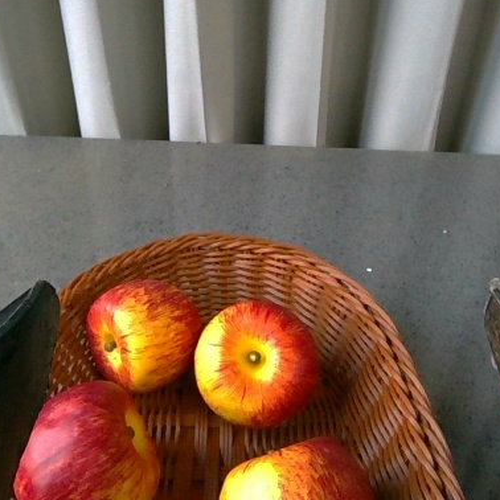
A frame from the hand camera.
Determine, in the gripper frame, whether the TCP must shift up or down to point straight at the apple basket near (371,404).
down
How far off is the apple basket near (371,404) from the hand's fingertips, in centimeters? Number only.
24.1
